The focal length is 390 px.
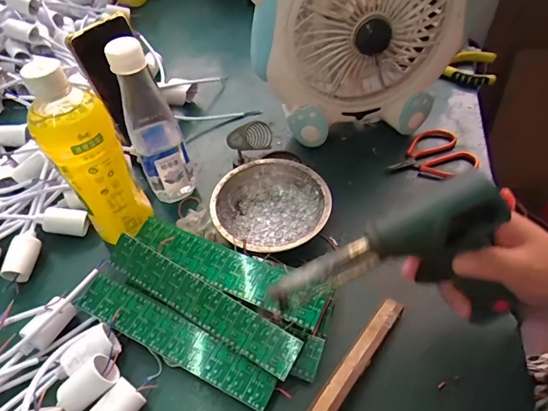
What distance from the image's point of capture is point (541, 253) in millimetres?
280

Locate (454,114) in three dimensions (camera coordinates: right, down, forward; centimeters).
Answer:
(26.0, -13.0, 56.6)

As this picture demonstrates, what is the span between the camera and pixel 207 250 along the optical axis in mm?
388

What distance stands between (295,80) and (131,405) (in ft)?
1.238

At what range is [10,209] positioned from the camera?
1.483 ft

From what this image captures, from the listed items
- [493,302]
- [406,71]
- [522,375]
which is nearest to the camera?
[493,302]

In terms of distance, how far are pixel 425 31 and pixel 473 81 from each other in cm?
21.1

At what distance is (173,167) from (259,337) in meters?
0.214

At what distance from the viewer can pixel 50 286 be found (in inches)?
16.88

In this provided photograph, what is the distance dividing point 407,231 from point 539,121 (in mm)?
1041

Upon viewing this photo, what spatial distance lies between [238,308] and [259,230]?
117mm

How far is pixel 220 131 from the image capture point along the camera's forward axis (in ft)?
1.872

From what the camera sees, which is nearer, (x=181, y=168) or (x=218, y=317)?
(x=218, y=317)

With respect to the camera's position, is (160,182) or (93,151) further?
(160,182)

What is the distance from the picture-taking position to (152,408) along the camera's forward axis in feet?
1.111

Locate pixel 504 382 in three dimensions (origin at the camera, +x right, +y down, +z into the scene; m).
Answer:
(0.207, 0.160, 0.354)

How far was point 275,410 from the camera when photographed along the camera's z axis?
1.084 feet

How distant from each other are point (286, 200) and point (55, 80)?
0.868ft

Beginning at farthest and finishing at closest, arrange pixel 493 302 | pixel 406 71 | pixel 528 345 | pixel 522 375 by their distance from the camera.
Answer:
pixel 406 71
pixel 528 345
pixel 522 375
pixel 493 302

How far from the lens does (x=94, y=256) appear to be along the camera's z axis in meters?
0.447

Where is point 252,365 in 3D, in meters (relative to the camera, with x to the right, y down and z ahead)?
(-0.019, 0.138, 0.340)

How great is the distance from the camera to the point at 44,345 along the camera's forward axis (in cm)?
36.3

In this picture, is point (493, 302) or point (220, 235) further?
point (220, 235)
